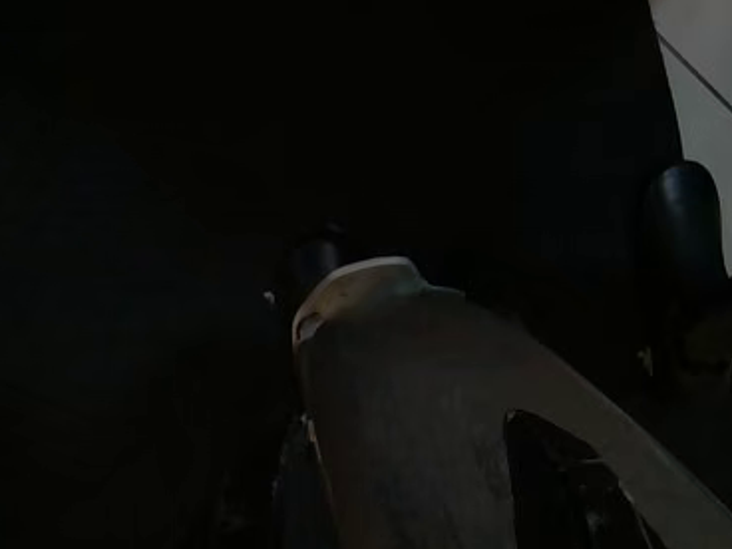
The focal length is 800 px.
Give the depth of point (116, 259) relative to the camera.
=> about 592 mm
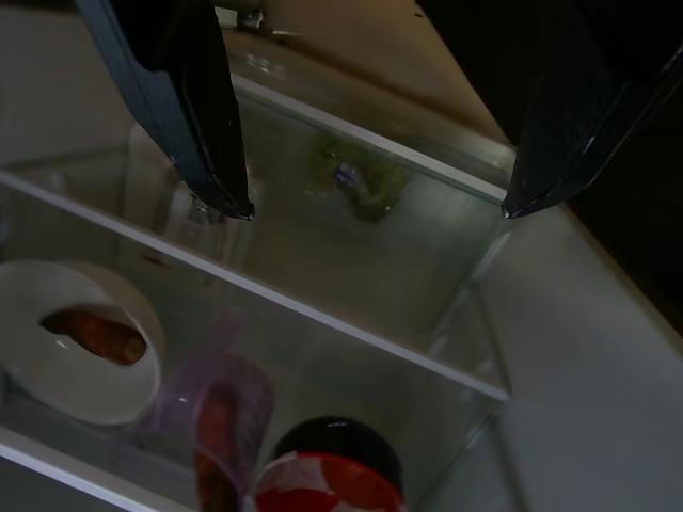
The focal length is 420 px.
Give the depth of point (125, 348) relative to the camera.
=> about 311 mm
